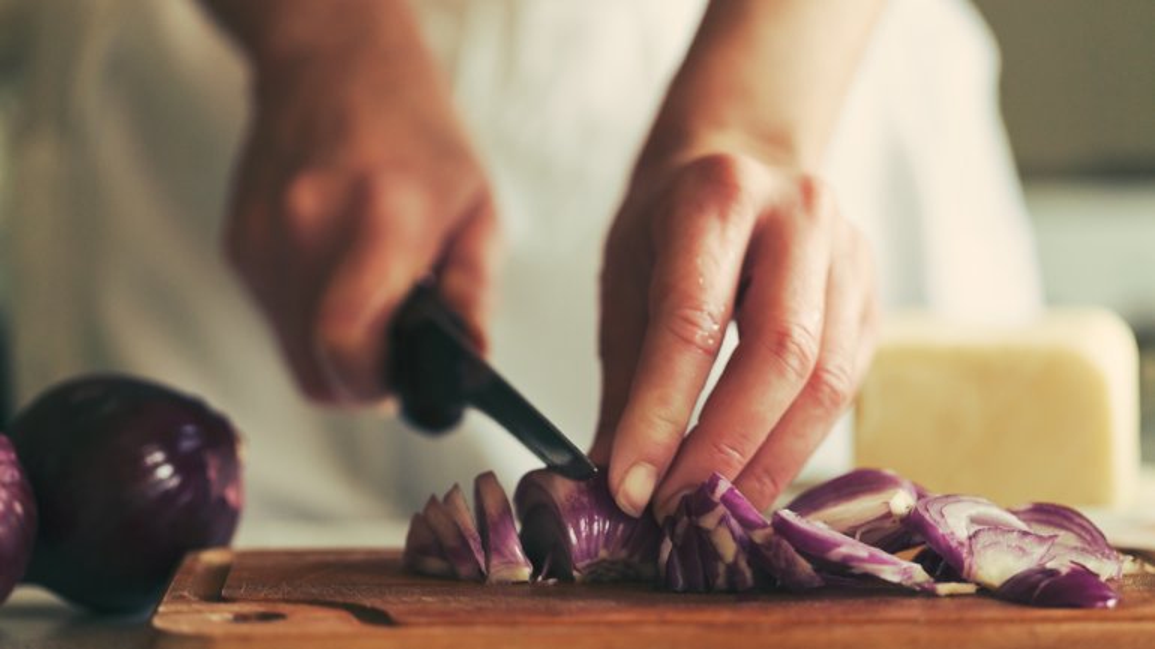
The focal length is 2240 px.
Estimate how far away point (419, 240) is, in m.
0.919
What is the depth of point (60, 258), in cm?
118.8
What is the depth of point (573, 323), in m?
1.154
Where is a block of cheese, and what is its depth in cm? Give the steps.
Position in the image: (1005, 408)
Edges: (858, 399), (1137, 414)
Size in the image = sqrt((1137 - 858)^2 + (414 - 399)^2) = 279 px
True size ≈ 11.4 cm
Depth = focal length * true size / size in the image = 2240 * 11.4 / 279 = 91.5 cm
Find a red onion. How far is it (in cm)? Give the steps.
Position in the image: (123, 487)
Edges: (93, 607), (150, 385)
Size in the image = sqrt((150 - 93)^2 + (607 - 385)^2) = 229 px
True size ≈ 7.0 cm
Depth = focal length * true size / size in the image = 2240 * 7.0 / 229 = 68.5 cm
